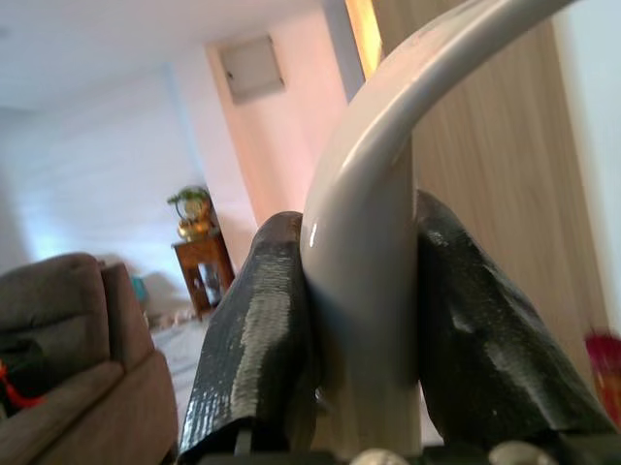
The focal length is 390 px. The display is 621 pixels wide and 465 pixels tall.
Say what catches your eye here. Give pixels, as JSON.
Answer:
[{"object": "curved white grip", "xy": [388, 127]}]

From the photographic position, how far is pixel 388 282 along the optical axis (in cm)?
6.6

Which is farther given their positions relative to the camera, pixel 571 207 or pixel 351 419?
pixel 571 207

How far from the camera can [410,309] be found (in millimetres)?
69

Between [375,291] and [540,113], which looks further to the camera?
[540,113]

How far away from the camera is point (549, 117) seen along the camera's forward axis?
41.07 inches

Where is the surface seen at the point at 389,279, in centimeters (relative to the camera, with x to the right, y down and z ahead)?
(1.3, 0.9, 6.6)

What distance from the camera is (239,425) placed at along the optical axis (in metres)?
0.086

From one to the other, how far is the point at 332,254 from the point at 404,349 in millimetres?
24

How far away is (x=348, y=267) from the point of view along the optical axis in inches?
2.53

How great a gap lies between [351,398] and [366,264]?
29 mm

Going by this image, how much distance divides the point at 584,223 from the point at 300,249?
124.5 cm

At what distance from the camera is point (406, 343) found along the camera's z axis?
7.1 cm

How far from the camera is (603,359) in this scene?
96.6cm

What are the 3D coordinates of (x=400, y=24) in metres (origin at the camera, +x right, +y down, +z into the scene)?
(0.243, -0.556, 1.070)

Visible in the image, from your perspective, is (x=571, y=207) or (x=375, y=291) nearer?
(x=375, y=291)

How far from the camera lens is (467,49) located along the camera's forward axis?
9.8cm

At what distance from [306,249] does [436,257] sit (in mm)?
22
